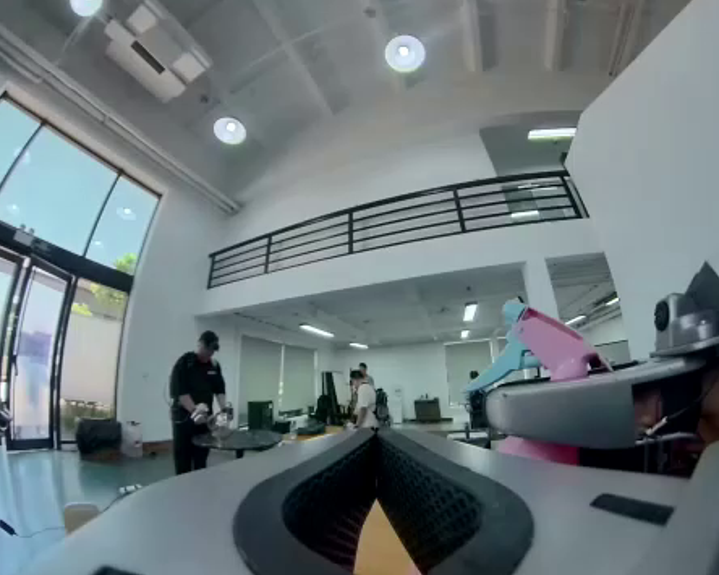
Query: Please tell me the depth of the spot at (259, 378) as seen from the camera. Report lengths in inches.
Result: 173.8 in.
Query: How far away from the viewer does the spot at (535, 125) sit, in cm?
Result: 261.2 cm.
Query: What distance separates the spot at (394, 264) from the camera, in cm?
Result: 250.2 cm.
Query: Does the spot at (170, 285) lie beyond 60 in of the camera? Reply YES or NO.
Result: YES.
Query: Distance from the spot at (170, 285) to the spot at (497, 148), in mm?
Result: 5423 mm.
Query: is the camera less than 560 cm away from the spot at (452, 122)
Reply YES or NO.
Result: YES.
